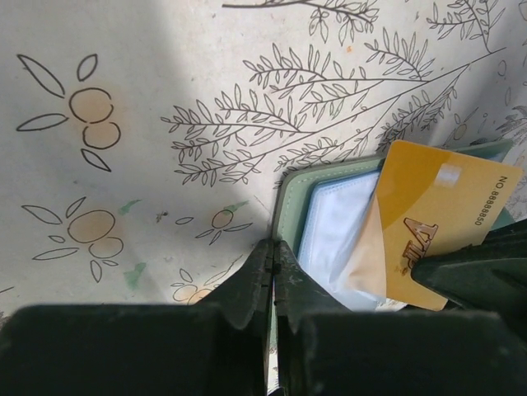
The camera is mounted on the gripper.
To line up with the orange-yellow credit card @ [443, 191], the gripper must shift right.
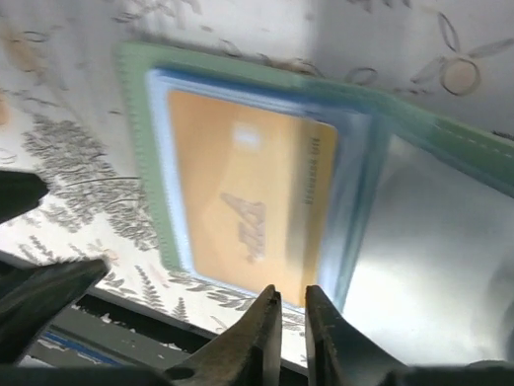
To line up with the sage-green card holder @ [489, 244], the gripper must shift right.
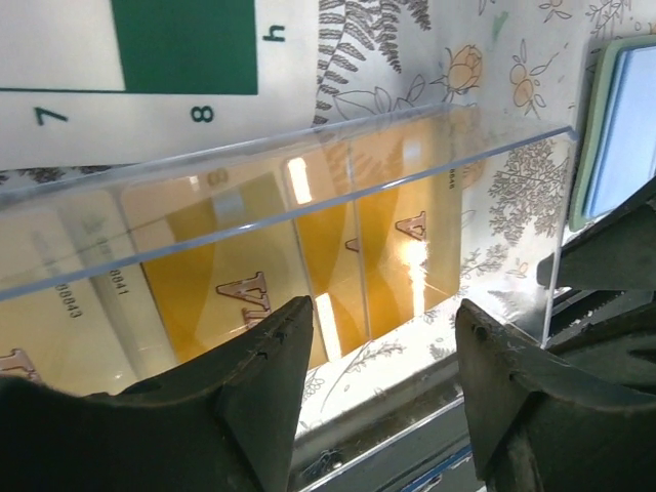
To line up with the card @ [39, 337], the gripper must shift left.
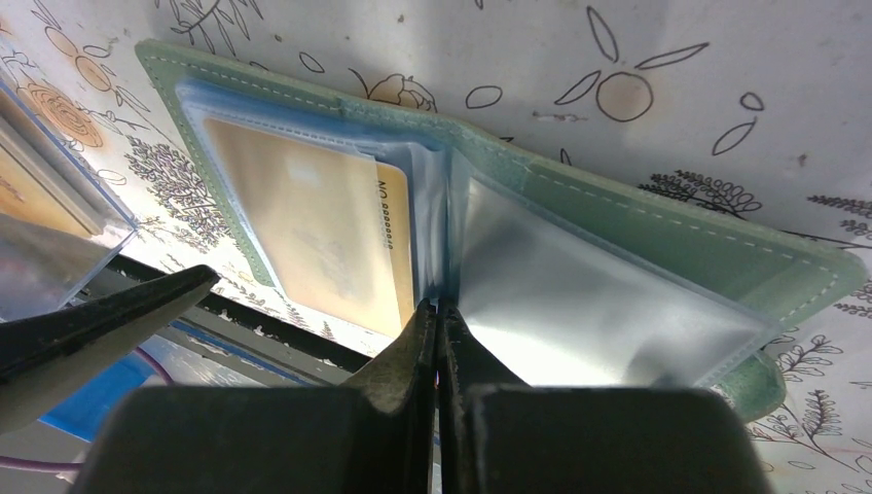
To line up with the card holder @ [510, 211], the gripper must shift right.
